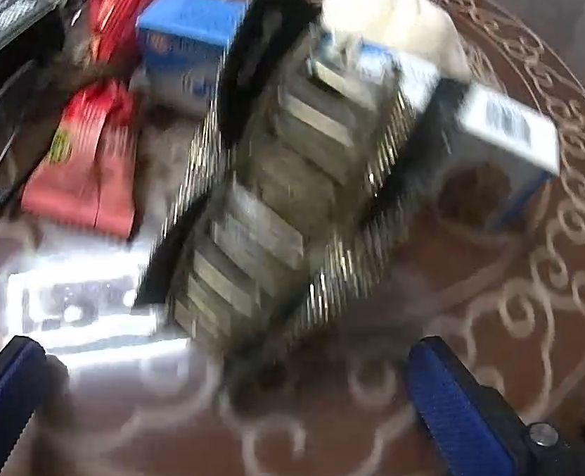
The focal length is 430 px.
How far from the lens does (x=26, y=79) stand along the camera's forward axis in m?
0.133

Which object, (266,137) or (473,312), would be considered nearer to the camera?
(266,137)

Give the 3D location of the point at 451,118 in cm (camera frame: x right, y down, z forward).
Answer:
(2.8, -2.0, 7.0)

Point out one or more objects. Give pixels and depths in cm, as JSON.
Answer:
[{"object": "small blue box", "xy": [192, 39], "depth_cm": 12.0}]

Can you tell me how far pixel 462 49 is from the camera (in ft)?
0.503

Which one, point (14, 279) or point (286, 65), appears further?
point (14, 279)

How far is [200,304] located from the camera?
10.0 centimetres

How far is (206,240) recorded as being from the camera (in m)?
0.098

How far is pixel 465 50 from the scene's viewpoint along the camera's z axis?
208mm

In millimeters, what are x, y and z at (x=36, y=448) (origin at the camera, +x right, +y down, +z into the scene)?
(-66, 58, 92)

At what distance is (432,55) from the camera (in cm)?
13.9

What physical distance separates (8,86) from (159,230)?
75 mm

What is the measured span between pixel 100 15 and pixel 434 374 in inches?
6.04

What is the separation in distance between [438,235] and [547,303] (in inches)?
1.94

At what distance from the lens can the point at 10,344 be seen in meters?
0.090

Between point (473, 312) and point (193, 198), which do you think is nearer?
point (193, 198)

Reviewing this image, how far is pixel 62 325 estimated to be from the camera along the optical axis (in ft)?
0.363

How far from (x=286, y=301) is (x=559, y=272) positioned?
0.115m
